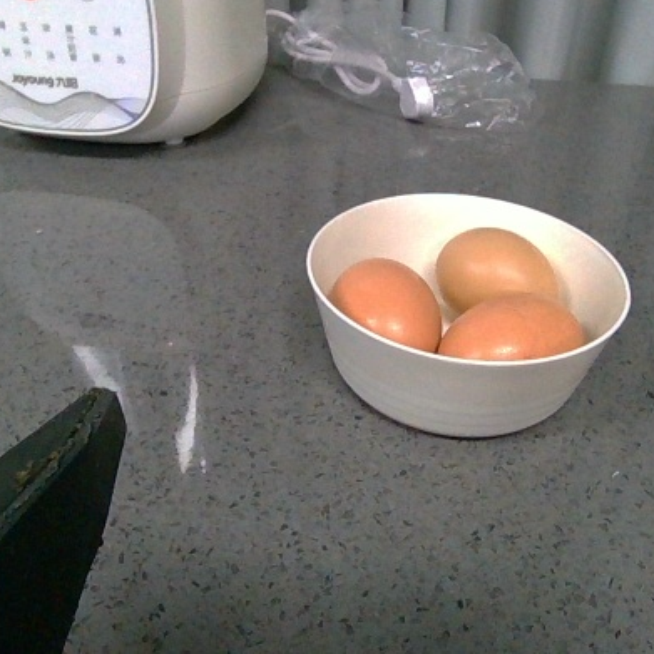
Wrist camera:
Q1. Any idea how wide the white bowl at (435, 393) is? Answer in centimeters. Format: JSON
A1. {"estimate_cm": 10.3}

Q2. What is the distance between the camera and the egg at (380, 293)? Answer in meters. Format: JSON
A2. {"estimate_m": 0.246}

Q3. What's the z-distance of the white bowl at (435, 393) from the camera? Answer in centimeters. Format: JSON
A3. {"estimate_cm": 21.6}

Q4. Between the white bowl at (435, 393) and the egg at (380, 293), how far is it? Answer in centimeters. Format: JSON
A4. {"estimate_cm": 4.6}

